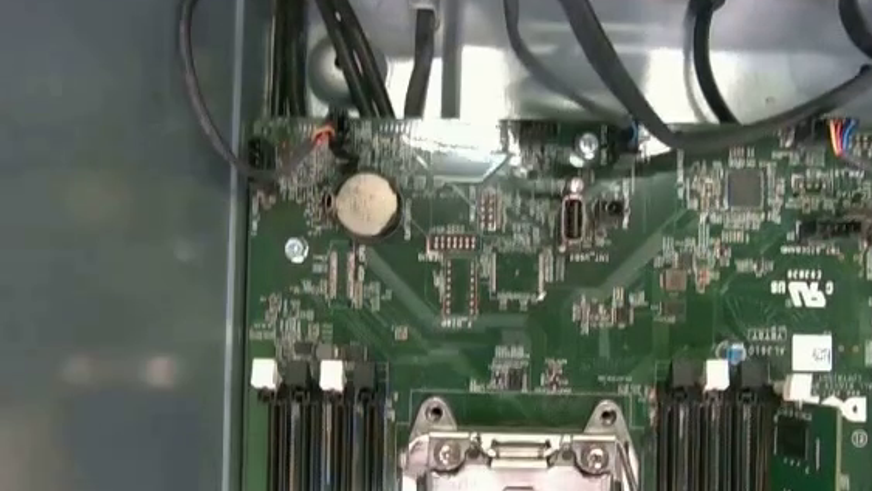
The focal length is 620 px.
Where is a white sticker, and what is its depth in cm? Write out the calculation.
Position in the image: (810, 347)
Edges: (792, 353), (832, 353)
Apparent span = 832 - 792 = 40 px
Physical span: about 1.3 cm
Depth = focal length * physical span / apparent span = 620 * 1.3 / 40 = 20.1 cm
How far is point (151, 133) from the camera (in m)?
0.147
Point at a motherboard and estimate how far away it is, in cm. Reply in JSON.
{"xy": [524, 330], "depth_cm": 19.9}
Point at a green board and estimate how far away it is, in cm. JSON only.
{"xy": [751, 253], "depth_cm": 19.9}
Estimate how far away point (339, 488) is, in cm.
19.6
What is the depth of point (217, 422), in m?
0.189
